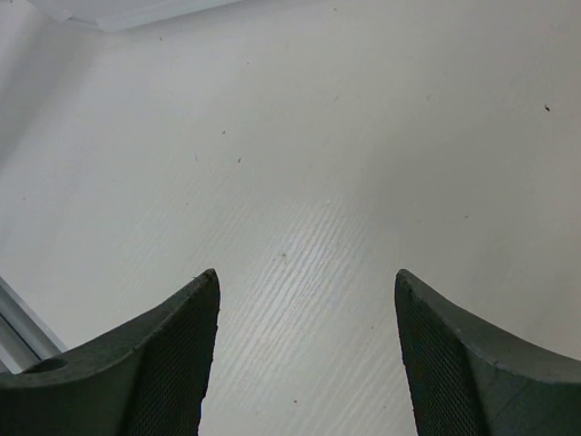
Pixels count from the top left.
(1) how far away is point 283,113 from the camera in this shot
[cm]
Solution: 34 cm
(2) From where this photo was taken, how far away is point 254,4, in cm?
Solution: 37 cm
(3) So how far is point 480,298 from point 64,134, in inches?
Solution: 15 in
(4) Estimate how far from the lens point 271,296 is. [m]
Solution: 0.32 m
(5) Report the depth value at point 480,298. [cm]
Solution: 27 cm
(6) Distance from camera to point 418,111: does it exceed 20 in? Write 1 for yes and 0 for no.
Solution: 0
